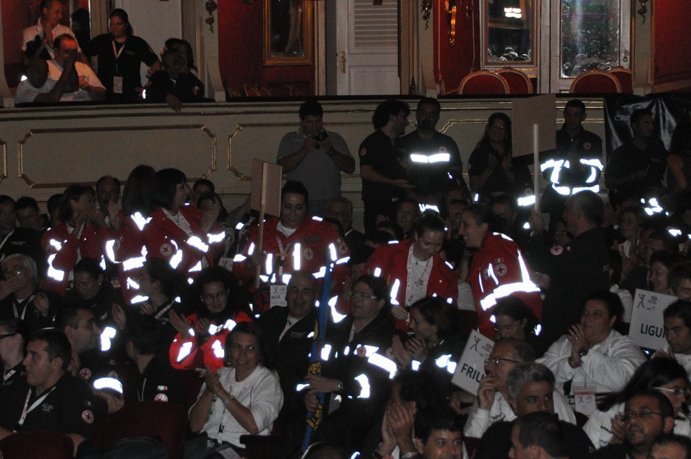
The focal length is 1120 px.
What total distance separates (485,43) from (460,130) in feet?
15.3

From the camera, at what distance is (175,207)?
891 cm

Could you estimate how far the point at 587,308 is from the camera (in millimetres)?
6469

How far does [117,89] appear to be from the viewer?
13.1 m

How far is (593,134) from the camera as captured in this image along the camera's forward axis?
11835mm

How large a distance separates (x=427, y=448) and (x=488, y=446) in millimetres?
342

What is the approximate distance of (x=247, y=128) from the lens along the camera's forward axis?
13.2 m

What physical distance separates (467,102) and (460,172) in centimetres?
224

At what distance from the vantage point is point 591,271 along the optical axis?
730 cm

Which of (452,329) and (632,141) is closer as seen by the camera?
(452,329)

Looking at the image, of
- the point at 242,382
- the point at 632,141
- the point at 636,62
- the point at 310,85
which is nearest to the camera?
the point at 242,382

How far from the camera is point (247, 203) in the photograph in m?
10.2

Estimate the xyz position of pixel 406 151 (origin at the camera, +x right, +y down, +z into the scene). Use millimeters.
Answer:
(621, -789, 11324)

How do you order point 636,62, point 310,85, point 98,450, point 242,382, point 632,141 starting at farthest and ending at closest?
point 310,85
point 636,62
point 632,141
point 242,382
point 98,450

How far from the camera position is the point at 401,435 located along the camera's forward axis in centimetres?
547

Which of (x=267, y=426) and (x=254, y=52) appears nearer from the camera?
(x=267, y=426)

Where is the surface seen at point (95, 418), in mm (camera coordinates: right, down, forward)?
(-1388, 1051, 6178)

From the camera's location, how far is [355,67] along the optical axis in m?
16.7

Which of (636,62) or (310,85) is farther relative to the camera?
(310,85)

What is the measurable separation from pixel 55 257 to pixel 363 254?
2.52 meters

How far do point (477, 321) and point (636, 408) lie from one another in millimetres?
2667

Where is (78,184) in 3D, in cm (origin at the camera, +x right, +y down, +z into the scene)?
(-271, -46, 1127)

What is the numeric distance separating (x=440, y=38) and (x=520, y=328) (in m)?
11.7
